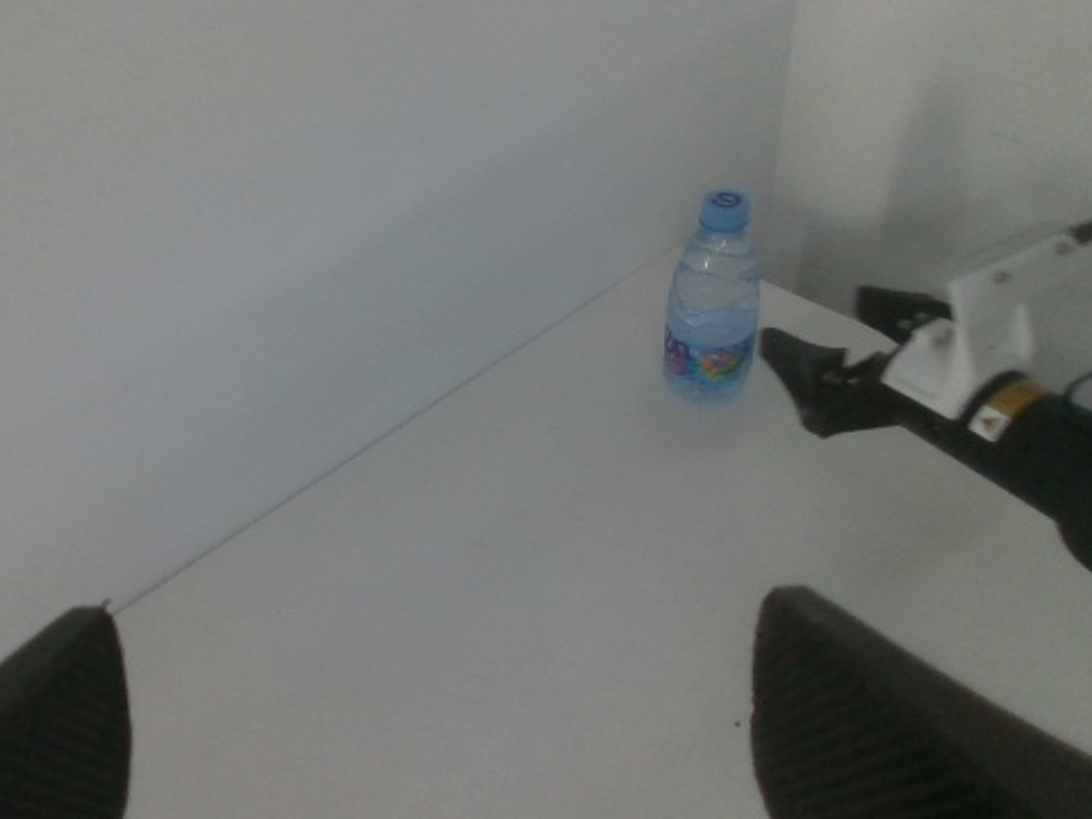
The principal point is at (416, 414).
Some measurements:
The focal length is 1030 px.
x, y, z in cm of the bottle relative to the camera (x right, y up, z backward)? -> 21.3, 5.9, -74.7
